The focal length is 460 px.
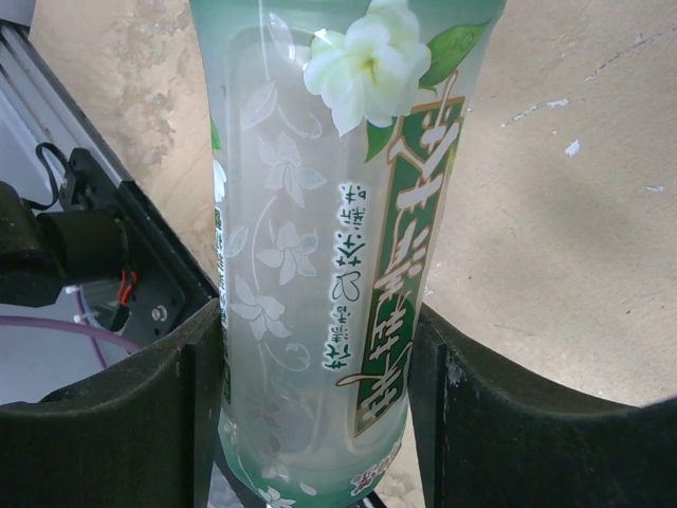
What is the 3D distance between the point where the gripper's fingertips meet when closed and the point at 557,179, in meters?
0.14

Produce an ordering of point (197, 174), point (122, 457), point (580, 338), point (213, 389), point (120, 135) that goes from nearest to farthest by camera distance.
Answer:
point (122, 457) → point (213, 389) → point (580, 338) → point (197, 174) → point (120, 135)

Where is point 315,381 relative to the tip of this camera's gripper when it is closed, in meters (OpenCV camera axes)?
(0.002, 0.012, -0.043)

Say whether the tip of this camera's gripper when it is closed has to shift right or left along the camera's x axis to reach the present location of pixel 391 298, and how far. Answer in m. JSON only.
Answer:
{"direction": "right", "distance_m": 0.019}

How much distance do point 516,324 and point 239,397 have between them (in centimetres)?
16.8

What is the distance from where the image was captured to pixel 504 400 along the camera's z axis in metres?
0.07

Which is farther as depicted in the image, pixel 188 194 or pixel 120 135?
pixel 120 135

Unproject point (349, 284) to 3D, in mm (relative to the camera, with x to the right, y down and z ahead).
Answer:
(2, 6, 94)

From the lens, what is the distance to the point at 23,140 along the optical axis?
48.5cm

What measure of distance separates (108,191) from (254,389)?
35.6 centimetres

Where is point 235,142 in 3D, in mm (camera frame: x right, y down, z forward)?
(-19, -21, 85)

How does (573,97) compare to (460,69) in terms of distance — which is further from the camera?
(573,97)

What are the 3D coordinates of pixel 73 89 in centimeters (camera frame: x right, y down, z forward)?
(-25.7, -15.9, 43.1)

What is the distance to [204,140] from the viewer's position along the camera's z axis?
1.121 ft

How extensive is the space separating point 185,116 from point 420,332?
29.9cm

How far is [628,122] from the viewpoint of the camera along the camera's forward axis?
0.20 m

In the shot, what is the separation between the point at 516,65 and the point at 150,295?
32.4cm

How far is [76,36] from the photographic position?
41.6 cm

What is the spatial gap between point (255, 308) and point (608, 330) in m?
0.18

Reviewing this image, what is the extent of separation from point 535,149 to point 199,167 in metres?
0.24

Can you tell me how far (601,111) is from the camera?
20.4 centimetres

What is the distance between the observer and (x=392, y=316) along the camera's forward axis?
0.337 feet

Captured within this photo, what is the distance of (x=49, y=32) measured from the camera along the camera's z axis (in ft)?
1.45

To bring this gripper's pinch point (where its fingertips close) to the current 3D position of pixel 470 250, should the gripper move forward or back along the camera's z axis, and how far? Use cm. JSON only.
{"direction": "forward", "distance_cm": 9.6}

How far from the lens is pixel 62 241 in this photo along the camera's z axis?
0.34 metres

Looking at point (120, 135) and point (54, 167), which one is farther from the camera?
point (54, 167)

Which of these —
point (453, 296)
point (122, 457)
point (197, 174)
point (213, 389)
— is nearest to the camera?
point (122, 457)
